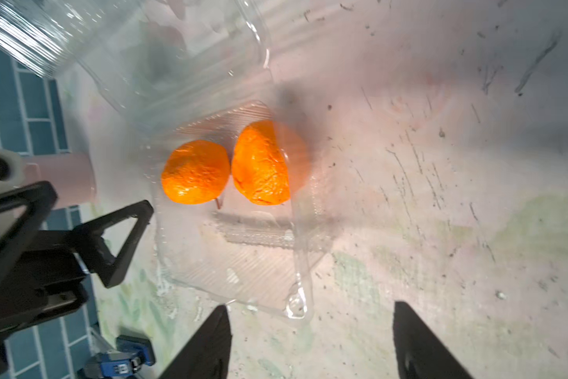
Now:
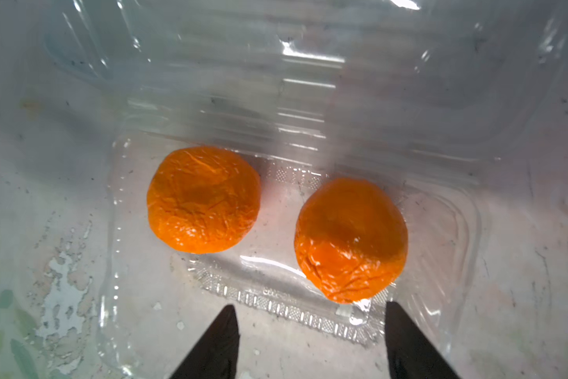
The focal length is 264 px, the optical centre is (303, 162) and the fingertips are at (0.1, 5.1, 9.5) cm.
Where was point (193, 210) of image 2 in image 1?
[174, 171]
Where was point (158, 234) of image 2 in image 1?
[168, 195]
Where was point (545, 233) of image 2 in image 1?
[389, 133]
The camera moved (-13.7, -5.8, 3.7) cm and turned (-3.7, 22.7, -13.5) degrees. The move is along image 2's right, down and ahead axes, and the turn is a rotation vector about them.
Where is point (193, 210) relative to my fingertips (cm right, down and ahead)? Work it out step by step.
Match in image 1: (174, 171)
Lens distortion: small
Without the rotation = (174, 171) rotated by (3.7, -22.7, 13.5) degrees = (7, 97)
Shift in x = 7 - 193 = -186 px
Pixels from centre = 7 - 303 = -296 px
Depth = (focal length × move right - pixels from centre × move ahead) / shift = (264 × (-13.7) - (-296) × 3.7) / (-186) = (-3616.8 - (-1095.2)) / (-186) = -2521.6 / (-186) = 13.6 cm
Right of the camera ≈ -5.6 cm
Down from the camera ≈ 2.3 cm
Offset = (right, down, depth) - fingertips = (-5.6, 2.3, 13.6) - (0.1, 5.1, 9.5) = (-5.7, -2.8, 4.1) cm
Would the fingertips close on that exact spot? no
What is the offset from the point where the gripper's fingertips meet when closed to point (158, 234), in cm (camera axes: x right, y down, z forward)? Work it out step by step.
Match in image 1: (168, 195)
Lens distortion: small
Without the rotation = (168, 195) rotated by (3.7, -22.7, 13.5) degrees = (-12, 127)
Shift in x = -12 - 158 = -170 px
Pixels from centre = -12 - 303 = -315 px
Depth = (focal length × move right - pixels from centre × move ahead) / shift = (264 × (-13.7) - (-315) × 3.7) / (-170) = (-3616.8 - (-1165.5)) / (-170) = -2451.3 / (-170) = 14.4 cm
Right of the camera ≈ -7.9 cm
Down from the camera ≈ 3.6 cm
Offset = (right, down, depth) - fingertips = (-7.9, 3.6, 14.4) - (0.1, 5.1, 9.5) = (-8.0, -1.5, 4.9) cm
Would the fingertips close on that exact spot? no
